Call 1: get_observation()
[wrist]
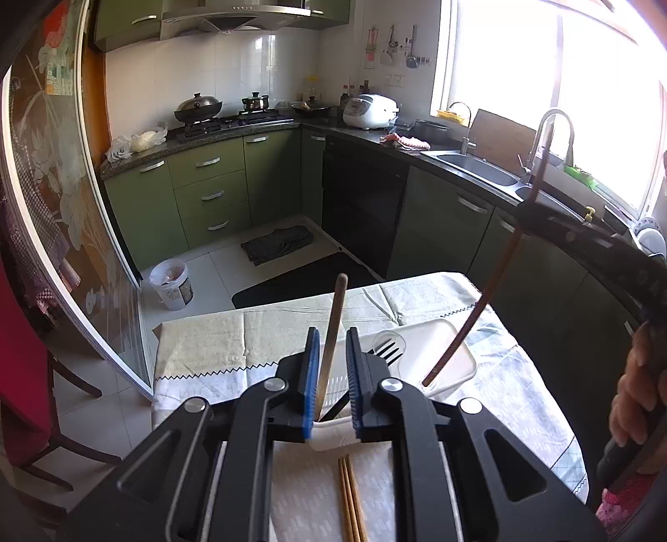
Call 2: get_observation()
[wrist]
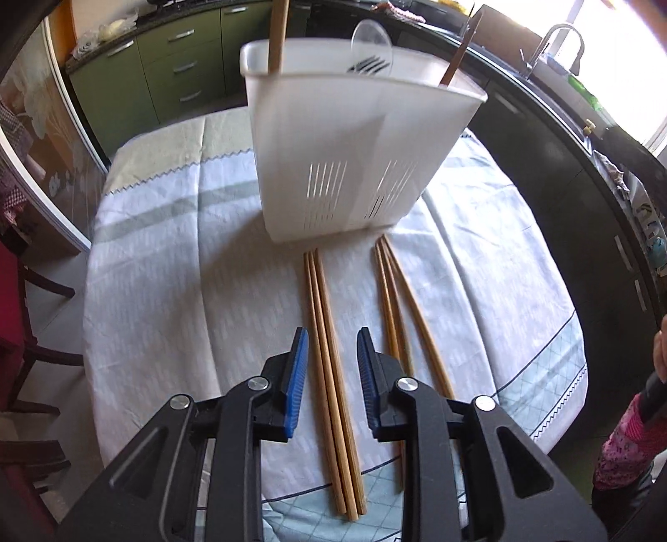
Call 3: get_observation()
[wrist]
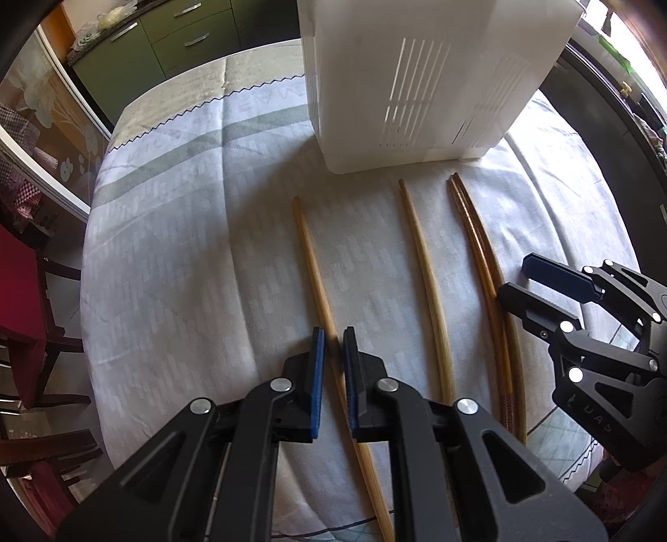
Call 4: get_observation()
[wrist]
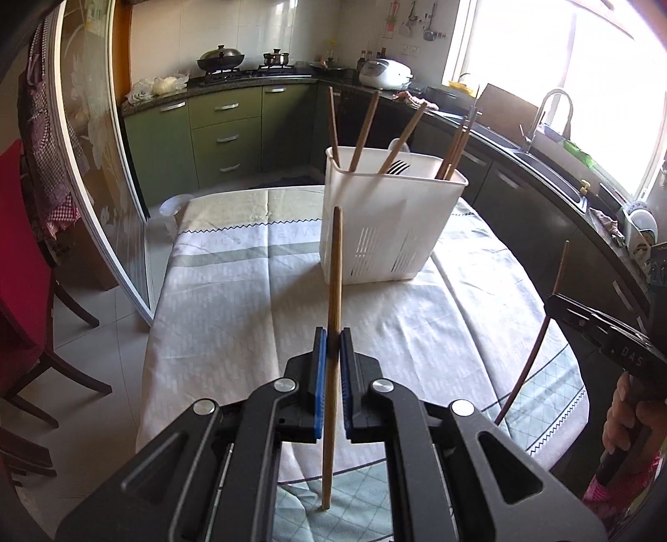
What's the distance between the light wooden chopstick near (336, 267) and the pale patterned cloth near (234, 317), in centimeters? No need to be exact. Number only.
18
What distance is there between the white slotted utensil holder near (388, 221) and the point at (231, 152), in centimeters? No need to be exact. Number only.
159
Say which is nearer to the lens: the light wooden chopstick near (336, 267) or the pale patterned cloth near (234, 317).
light wooden chopstick
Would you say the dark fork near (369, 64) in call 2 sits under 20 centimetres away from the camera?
yes
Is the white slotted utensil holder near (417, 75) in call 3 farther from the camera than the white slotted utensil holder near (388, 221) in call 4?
no
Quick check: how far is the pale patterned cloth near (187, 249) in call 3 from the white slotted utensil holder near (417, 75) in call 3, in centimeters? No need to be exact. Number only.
16
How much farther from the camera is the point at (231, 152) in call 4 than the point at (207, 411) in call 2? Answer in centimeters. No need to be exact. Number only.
139
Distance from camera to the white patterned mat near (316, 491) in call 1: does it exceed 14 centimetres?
yes
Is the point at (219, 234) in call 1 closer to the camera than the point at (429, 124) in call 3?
no
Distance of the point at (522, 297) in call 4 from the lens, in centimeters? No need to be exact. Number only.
35
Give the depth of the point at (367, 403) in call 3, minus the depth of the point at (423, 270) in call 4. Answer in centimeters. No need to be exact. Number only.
-28
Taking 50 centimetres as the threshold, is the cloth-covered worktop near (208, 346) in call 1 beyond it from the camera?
no
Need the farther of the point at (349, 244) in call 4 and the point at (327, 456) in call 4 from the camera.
point at (349, 244) in call 4
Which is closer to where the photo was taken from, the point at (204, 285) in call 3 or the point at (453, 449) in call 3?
point at (453, 449) in call 3
